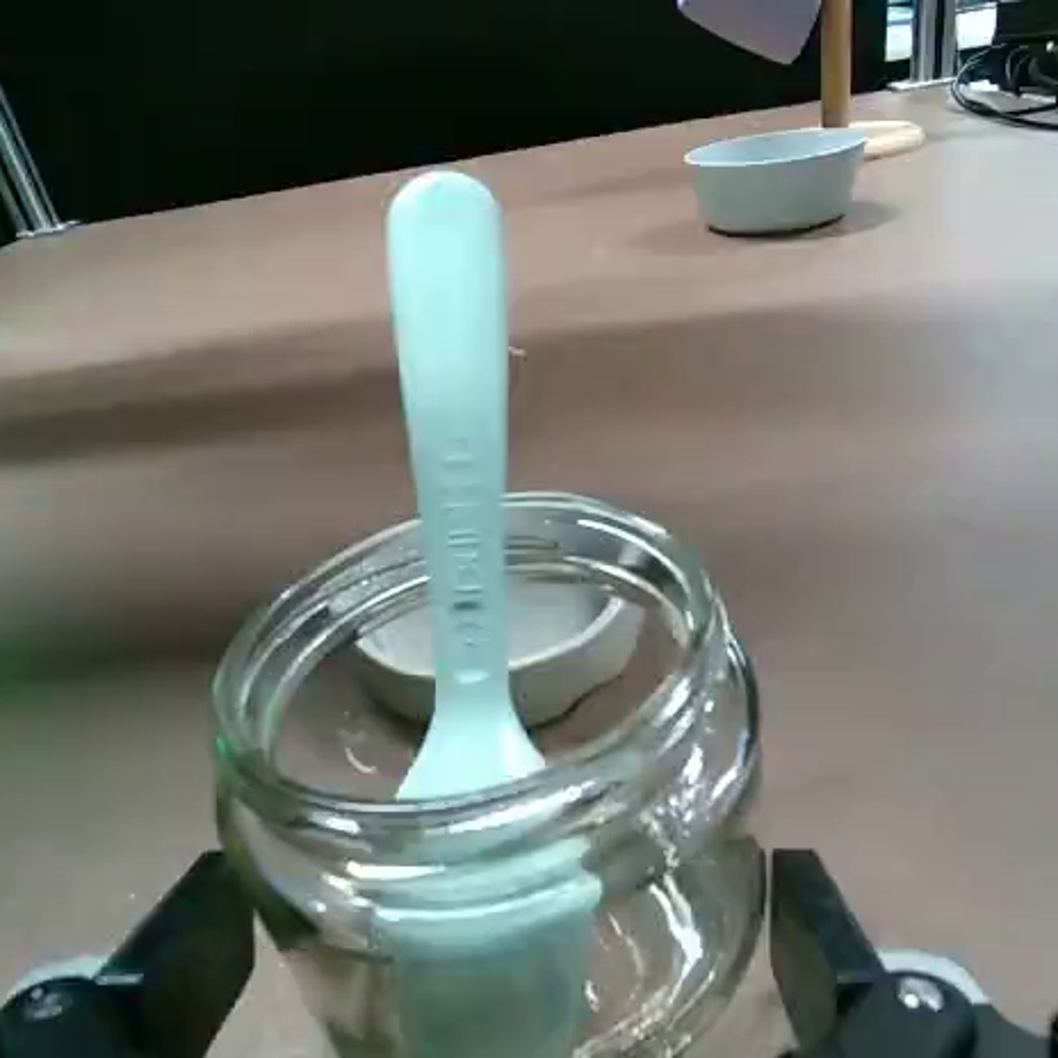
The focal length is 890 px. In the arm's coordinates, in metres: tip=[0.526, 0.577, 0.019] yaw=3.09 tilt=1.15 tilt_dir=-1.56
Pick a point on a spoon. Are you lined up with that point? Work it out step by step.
Spoon: pixel (452, 457)
Where the gripper would land if lowered vertically: (517, 860)
Gap right in the picture ≈ 0.002 m
Gap up in the picture ≈ 0.015 m
Picture right, in the arm's axes = (cos(yaw), sin(yaw)) = (cos(3.09), sin(3.09)) = (-0.999, 0.052)
Picture up, in the arm's axes = (-sin(yaw), cos(yaw)) = (-0.052, -0.999)
Move = gap right × picture right + gap up × picture up = 0.002 × (-0.999, 0.052) + 0.015 × (-0.052, -0.999) = (-0.003, -0.015) m
New position = tip + move = (0.526, 0.577) + (-0.003, -0.015) = (0.523, 0.562) m
Length of the move = √((-0.003)² + (-0.015)²) = 0.015 m
Lined up (within 0.02 m)? 0.015 < 0.02, so yes
